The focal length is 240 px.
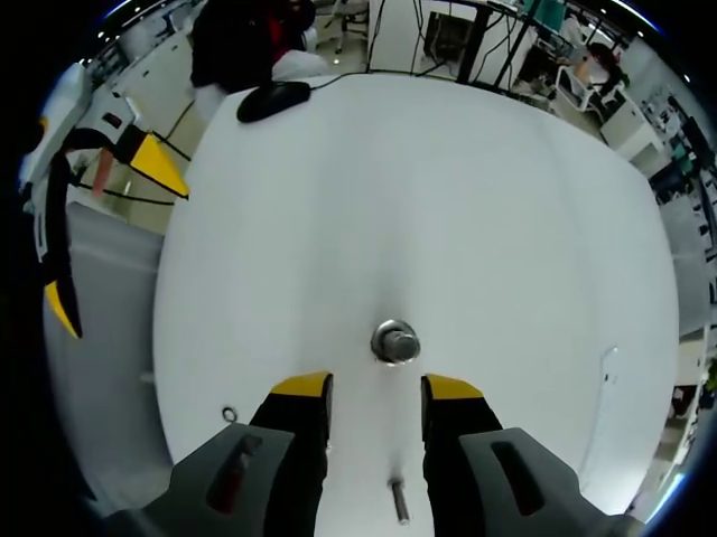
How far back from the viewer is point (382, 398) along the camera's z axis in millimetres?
178

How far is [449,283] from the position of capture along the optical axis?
20.2 cm

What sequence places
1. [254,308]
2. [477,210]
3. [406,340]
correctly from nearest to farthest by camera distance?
1. [406,340]
2. [254,308]
3. [477,210]

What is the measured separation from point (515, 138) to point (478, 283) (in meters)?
0.237

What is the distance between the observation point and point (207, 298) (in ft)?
0.648

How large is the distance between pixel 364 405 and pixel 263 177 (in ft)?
0.815

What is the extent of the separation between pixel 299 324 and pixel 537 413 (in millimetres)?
258

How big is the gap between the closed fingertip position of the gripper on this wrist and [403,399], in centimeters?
7.4

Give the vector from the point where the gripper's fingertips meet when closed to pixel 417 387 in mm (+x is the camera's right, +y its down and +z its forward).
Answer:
(38, 34, 55)

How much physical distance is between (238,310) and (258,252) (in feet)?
0.190

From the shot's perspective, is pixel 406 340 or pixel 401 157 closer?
pixel 406 340

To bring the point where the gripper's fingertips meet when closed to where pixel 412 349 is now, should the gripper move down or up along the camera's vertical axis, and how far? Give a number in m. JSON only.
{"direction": "up", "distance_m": 0.019}

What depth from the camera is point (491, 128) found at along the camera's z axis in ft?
0.829

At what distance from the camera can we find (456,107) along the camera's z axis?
0.853ft

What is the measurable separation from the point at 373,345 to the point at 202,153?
0.332m

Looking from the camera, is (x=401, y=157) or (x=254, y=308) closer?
(x=254, y=308)

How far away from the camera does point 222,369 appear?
181 mm

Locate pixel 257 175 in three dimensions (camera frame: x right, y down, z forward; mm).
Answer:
(-122, -110, 230)

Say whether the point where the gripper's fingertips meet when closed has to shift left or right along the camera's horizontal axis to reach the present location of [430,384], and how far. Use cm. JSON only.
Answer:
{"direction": "right", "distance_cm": 2.4}

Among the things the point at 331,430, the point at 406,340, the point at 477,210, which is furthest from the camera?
the point at 477,210

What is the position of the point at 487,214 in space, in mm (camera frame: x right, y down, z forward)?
(126, -62, 219)

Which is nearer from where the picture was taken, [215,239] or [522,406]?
[522,406]

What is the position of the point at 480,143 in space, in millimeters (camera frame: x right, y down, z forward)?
(143, -164, 243)

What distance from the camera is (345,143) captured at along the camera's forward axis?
239 mm

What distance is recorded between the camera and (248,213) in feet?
0.717

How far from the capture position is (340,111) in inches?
10.00

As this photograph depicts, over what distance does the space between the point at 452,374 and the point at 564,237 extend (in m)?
0.215
